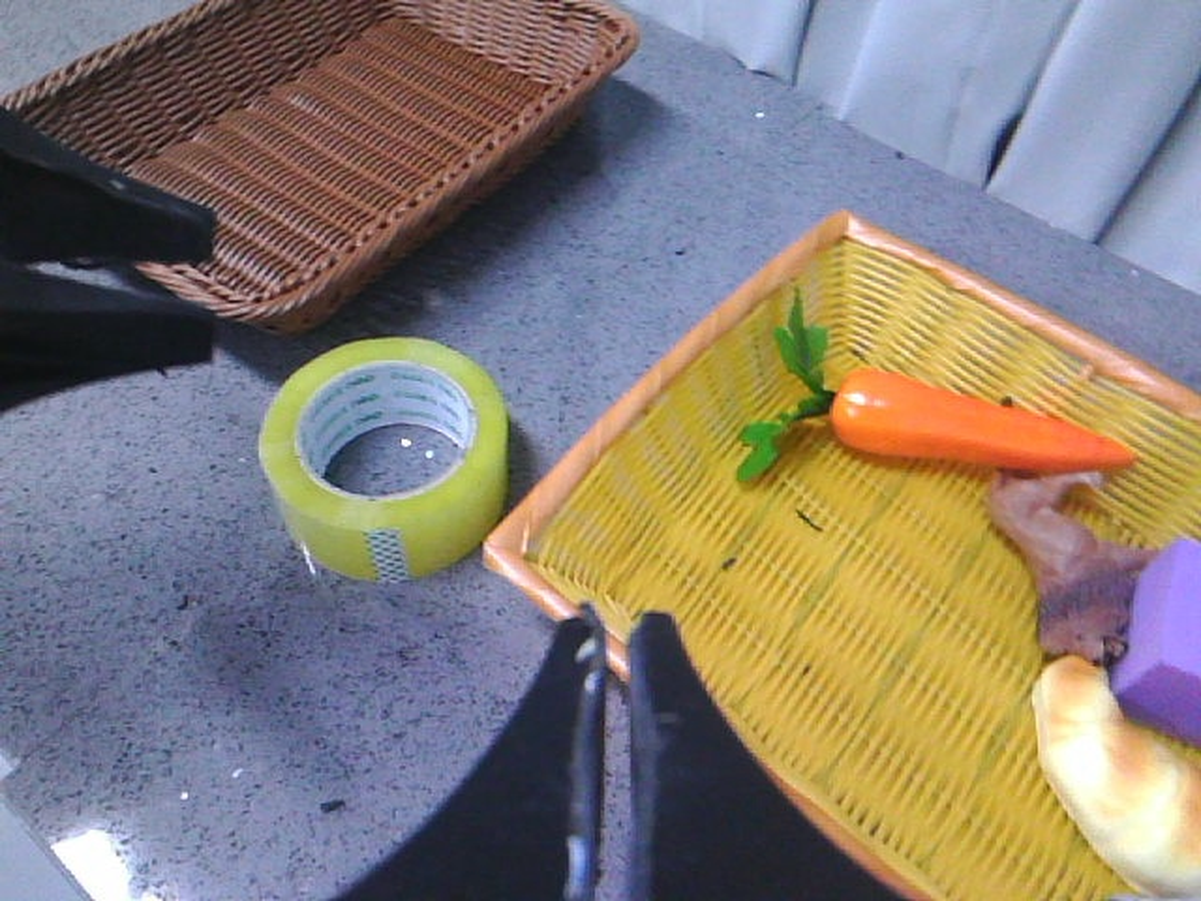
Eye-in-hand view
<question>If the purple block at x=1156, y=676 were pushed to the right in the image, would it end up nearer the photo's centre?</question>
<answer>No</answer>
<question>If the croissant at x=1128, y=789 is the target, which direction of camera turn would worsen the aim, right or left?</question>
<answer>Left</answer>
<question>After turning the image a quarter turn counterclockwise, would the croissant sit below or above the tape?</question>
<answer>Above</answer>
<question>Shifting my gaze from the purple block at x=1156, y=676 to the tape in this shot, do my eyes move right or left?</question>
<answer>Left</answer>
